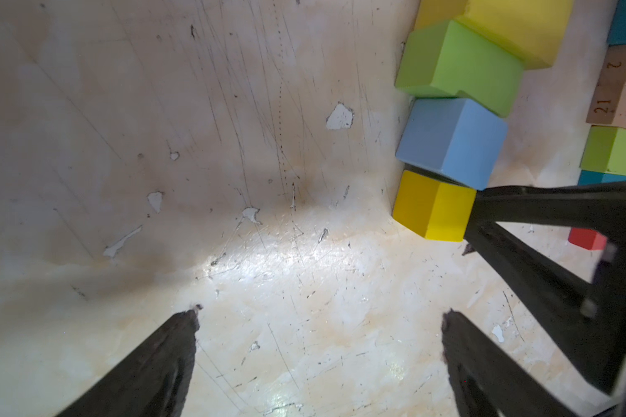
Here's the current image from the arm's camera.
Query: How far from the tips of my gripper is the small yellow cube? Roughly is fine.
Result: Distance is 7 cm.
